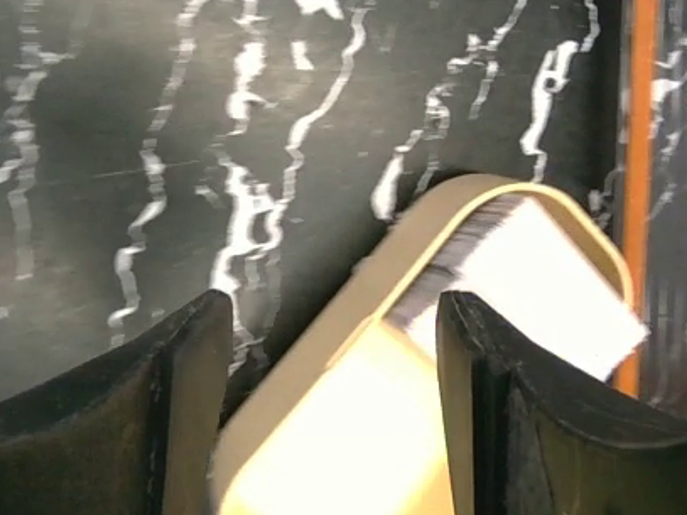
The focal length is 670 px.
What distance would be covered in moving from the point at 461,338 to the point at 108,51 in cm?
17.1

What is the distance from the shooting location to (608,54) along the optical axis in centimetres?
28.9

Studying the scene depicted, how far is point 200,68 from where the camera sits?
0.784 feet

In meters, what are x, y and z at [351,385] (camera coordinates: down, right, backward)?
(0.055, 0.004, -0.288)

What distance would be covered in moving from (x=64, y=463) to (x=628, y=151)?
0.875 feet

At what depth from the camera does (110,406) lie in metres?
0.082

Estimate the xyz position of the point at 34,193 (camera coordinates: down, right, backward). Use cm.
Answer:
(-2.2, -10.7, -23.3)

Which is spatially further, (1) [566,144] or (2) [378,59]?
(1) [566,144]

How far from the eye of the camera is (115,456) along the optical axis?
0.081m

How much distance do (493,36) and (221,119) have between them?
0.117m

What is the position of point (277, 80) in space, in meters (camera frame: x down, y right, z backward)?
(-0.067, -0.025, -0.248)

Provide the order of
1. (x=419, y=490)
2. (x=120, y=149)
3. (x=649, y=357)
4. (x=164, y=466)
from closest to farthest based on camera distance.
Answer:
(x=164, y=466), (x=120, y=149), (x=419, y=490), (x=649, y=357)

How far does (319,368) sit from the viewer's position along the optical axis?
0.241 m

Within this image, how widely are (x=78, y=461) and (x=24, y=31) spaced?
193 millimetres

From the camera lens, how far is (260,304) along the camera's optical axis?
0.886 feet

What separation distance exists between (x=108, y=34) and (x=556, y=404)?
204mm

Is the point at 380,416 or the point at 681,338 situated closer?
the point at 380,416

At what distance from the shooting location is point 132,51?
0.231 m

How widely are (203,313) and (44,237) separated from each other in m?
0.138

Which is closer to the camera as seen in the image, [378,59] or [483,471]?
[483,471]

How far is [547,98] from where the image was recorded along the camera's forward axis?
0.286 meters

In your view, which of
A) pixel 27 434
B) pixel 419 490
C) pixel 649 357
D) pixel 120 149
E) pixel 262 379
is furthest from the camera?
pixel 649 357

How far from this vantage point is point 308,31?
247 mm
